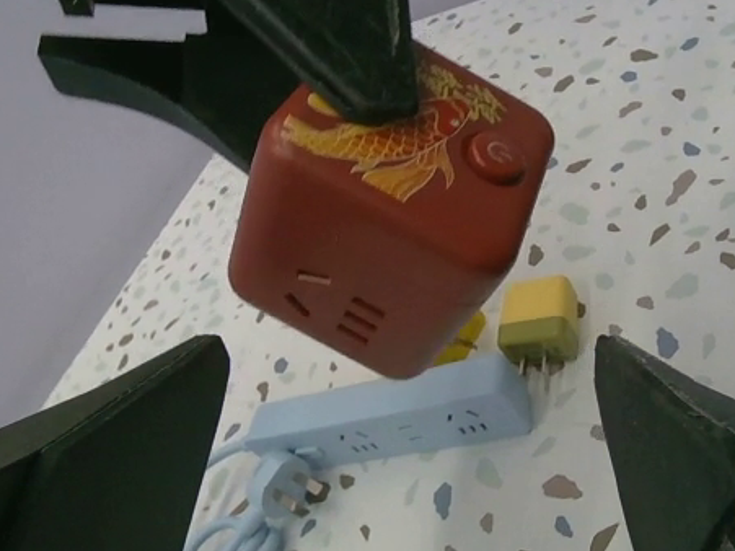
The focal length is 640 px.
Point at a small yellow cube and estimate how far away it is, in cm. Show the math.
Location: (540, 307)
Endpoints: (537, 279), (537, 362)
Size in the image = 362 - 279 = 83 px
Real size: about 4.8 cm
Depth = focal length * real size / size in the image = 640 * 4.8 / 83 = 37.0 cm
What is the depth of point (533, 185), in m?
0.137
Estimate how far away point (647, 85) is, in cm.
48.4
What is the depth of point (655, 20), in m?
0.535
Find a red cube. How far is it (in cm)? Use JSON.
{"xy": [377, 237], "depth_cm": 12.3}
